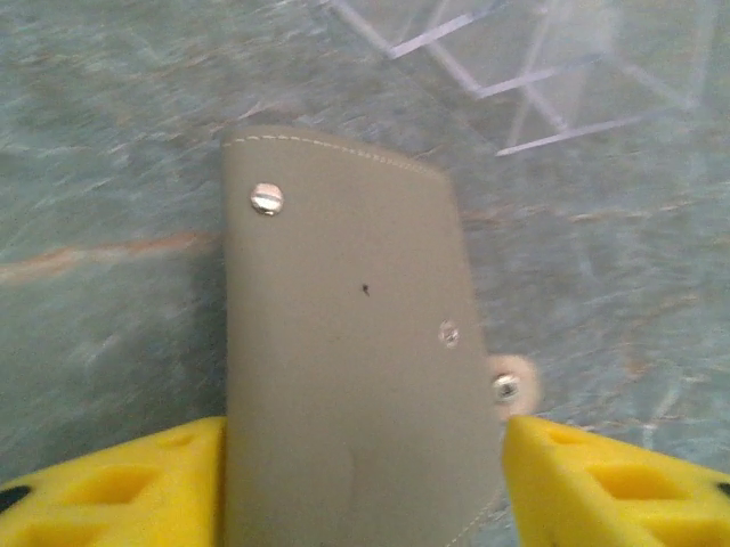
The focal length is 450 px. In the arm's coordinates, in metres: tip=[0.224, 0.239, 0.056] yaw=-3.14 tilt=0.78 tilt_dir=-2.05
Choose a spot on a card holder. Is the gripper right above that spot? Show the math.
Card holder: at (342, 319)
Spot straight below the gripper: (359, 433)
Error right in the picture: about -0.003 m
Error up in the picture: about 0.026 m
Picture right, in the arm's axes = (cos(yaw), sin(yaw)) = (cos(-3.14), sin(-3.14)) = (-1.000, -0.002)
Picture up, in the arm's axes = (-sin(yaw), cos(yaw)) = (0.002, -1.000)
Move = error right * picture right + error up * picture up = -0.003 * (-1.000, -0.002) + 0.026 * (0.002, -1.000) = (0.003, -0.026) m
Target = tip + move = (0.224, 0.239) + (0.003, -0.026) = (0.227, 0.213) m
Length of the move = sqrt(0.003^2 + (-0.026)^2) = 0.026 m
Lined up (within 0.02 m)? 0.026 >= 0.02, so no
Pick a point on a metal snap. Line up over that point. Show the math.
Metal snap: at (266, 199)
Spot straight below the gripper: (359, 433)
Error right in the picture: about -0.023 m
Error up in the picture: about 0.051 m
Picture right, in the arm's axes = (cos(yaw), sin(yaw)) = (cos(-3.14), sin(-3.14)) = (-1.000, -0.002)
Picture up, in the arm's axes = (-sin(yaw), cos(yaw)) = (0.002, -1.000)
Move = error right * picture right + error up * picture up = -0.023 * (-1.000, -0.002) + 0.051 * (0.002, -1.000) = (0.023, -0.051) m
Target = tip + move = (0.224, 0.239) + (0.023, -0.051) = (0.247, 0.188) m
Length of the move = sqrt(0.023^2 + (-0.051)^2) = 0.056 m
Lined up already (within 0.02 m)? 0.056 >= 0.02, so no
